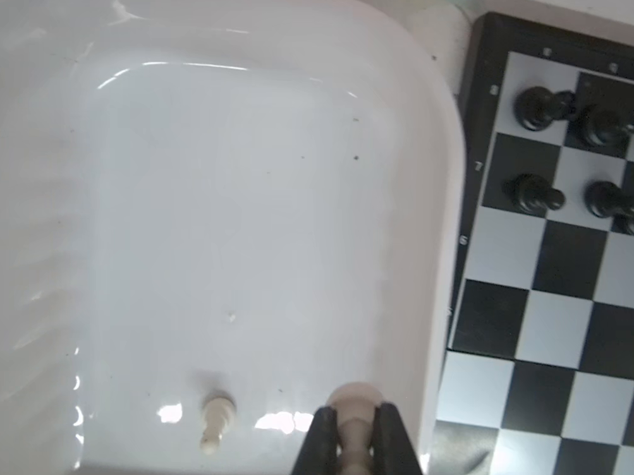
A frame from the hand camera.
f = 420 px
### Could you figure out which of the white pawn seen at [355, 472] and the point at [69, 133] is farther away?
the point at [69, 133]

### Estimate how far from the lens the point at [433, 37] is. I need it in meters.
0.186 m

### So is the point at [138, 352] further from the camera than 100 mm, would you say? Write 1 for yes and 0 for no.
1

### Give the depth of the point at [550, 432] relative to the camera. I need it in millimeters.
208 mm

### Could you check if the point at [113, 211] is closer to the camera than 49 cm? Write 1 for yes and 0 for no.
1

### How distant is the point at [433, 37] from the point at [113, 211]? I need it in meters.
0.163 m

